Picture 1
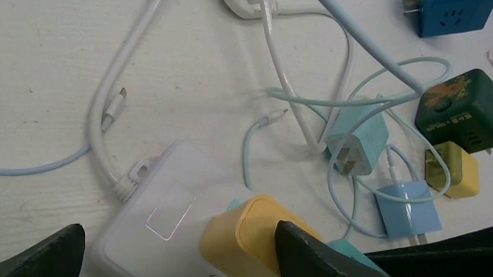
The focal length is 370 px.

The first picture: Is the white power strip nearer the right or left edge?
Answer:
Left.
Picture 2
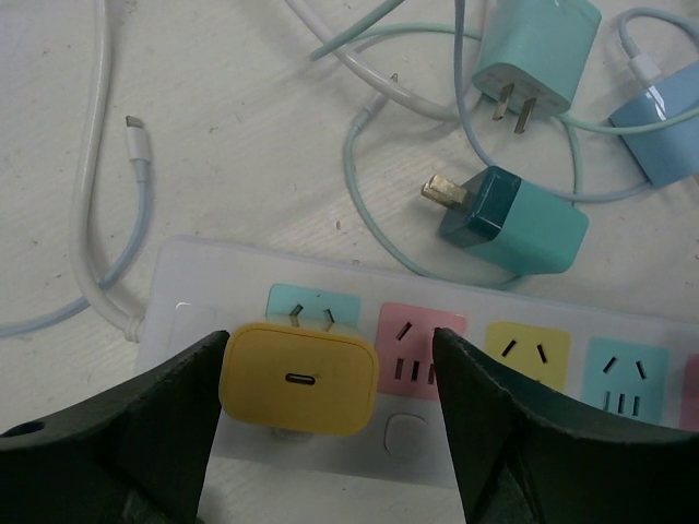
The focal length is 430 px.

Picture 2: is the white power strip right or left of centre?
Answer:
Left.
